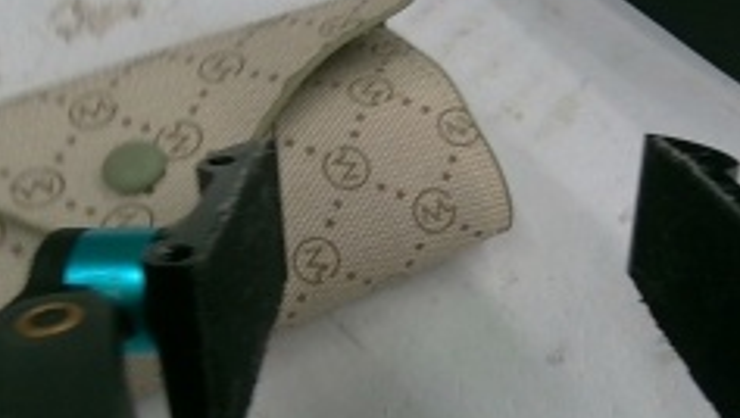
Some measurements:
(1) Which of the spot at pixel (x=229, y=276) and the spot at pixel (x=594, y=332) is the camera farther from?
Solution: The spot at pixel (x=594, y=332).
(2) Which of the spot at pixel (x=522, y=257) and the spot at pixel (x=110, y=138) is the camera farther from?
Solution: The spot at pixel (x=522, y=257).
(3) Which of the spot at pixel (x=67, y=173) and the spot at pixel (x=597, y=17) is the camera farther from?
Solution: The spot at pixel (x=597, y=17).
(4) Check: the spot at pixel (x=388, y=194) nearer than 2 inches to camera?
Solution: No.
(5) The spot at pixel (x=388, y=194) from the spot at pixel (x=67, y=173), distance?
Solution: About 2.1 inches.
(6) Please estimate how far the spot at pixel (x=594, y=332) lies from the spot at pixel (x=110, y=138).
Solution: About 4.0 inches.
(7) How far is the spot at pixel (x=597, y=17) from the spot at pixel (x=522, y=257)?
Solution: About 3.0 inches.
